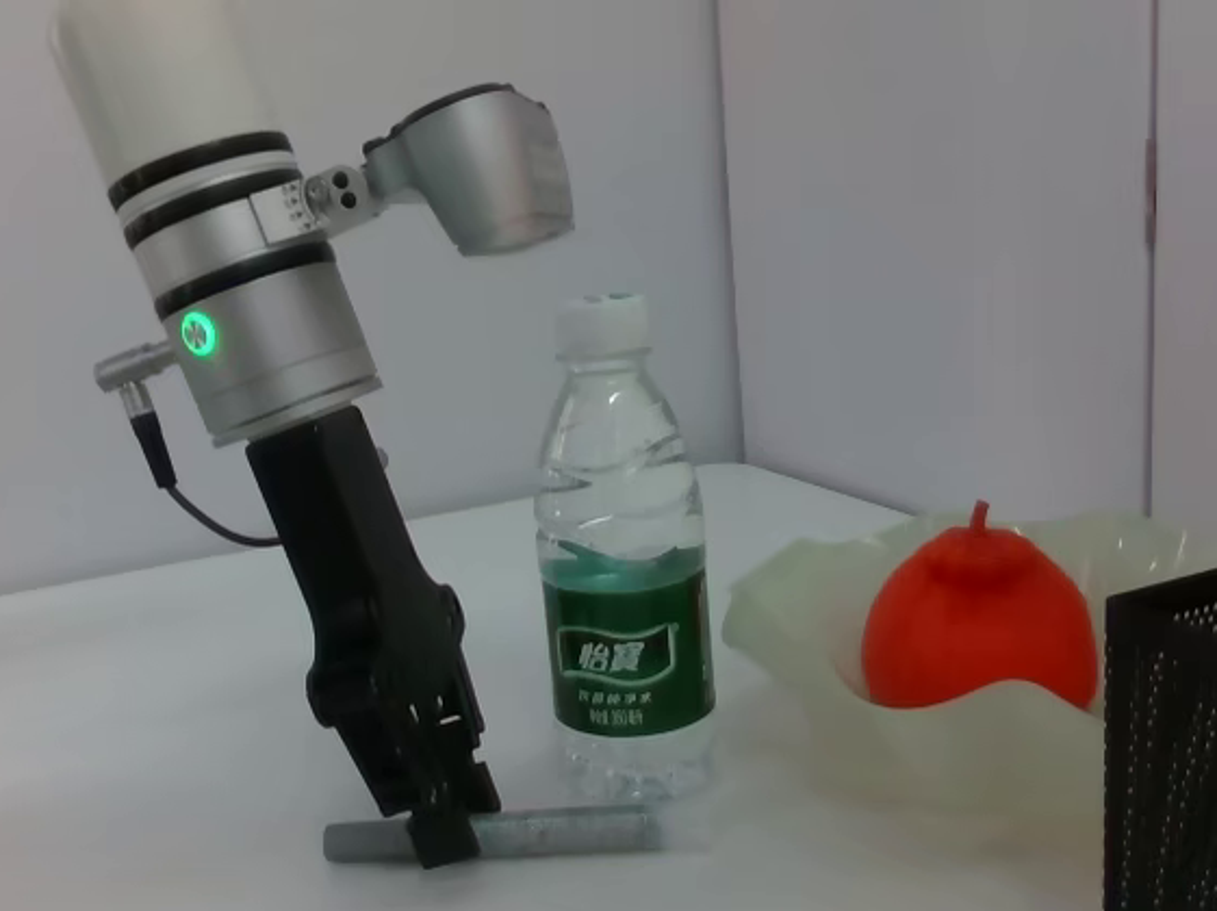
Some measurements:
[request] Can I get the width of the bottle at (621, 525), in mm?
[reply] 57 millimeters or so.
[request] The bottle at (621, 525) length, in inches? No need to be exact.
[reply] It's 7 inches long.
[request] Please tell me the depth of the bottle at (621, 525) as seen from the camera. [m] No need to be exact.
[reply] The bottle at (621, 525) sits about 0.44 meters away.
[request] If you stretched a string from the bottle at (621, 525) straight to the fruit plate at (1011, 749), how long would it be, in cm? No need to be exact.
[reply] It's about 14 centimeters.
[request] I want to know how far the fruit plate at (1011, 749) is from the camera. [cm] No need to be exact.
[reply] The fruit plate at (1011, 749) sits about 40 centimeters away.
